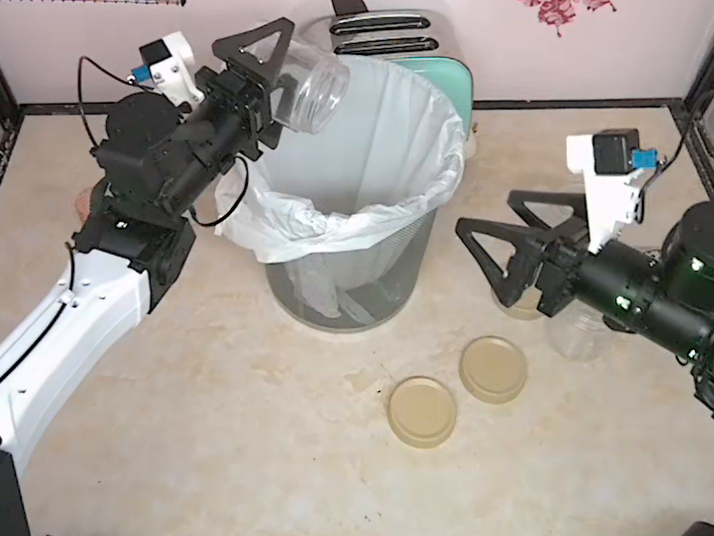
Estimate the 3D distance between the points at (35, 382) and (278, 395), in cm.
48.8
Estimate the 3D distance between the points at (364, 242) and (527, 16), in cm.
59.3
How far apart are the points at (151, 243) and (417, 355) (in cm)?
47.9
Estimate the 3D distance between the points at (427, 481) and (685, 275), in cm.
49.1
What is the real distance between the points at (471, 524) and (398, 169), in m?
0.42
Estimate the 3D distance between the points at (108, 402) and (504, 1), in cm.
82.3
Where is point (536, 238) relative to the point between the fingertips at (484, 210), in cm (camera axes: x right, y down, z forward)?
1.7, 1.6, -10.0
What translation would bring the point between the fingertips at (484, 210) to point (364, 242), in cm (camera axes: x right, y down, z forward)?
-10.0, 3.9, 11.8
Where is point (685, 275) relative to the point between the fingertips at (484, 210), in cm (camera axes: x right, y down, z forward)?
10.1, 3.5, -15.5
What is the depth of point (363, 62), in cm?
90.0
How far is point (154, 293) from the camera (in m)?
0.60
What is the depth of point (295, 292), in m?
0.91
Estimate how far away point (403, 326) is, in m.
0.98
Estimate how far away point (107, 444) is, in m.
0.88
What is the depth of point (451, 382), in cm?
92.5
